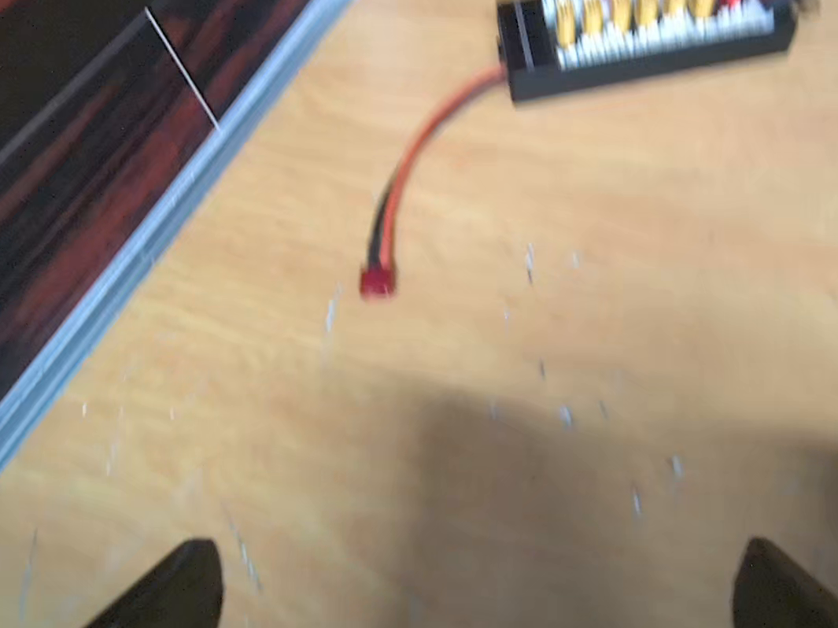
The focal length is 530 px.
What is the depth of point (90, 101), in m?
0.289
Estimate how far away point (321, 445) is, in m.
0.193
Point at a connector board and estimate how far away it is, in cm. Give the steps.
Position in the image: (591, 34)
Edges: (501, 51), (763, 0)
Apparent size = √((763 − 501)² + (51 − 0)²) = 267 px
Actual size ≈ 13.1 cm
Distance = focal length × actual size ÷ apparent size = 530 × 13.1 ÷ 267 = 26.0 cm
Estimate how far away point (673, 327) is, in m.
0.196
